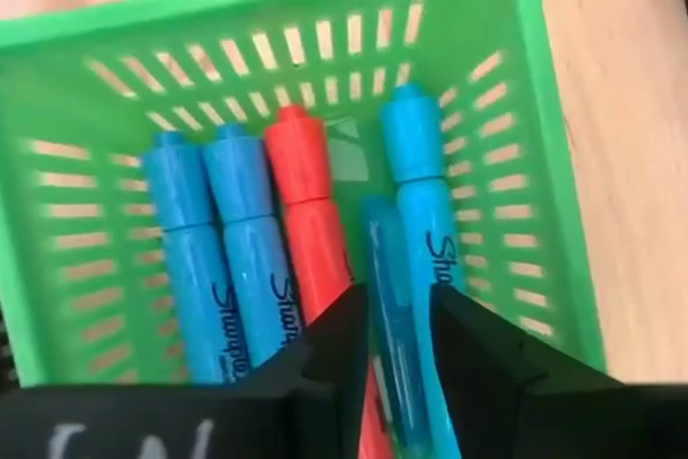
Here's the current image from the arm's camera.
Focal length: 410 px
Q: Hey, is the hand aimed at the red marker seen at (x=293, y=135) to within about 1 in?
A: Nope
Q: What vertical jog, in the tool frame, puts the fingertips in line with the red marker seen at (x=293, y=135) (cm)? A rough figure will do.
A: Move the gripper 4 cm up.
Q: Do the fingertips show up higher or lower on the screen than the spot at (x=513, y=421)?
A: In the 2D image, the fingertips appear higher than the spot at (x=513, y=421).
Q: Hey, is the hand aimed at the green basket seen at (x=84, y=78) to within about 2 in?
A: Nope
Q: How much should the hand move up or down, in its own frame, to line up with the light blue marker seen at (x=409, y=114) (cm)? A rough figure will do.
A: Shift 5 cm up.
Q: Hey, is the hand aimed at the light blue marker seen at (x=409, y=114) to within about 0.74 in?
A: Nope
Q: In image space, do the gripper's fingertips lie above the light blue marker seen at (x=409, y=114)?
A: Nope.
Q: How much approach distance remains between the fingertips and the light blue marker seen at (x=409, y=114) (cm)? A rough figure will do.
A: Approximately 3 cm.
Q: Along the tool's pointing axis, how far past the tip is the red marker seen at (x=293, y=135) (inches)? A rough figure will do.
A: It's 1 in.
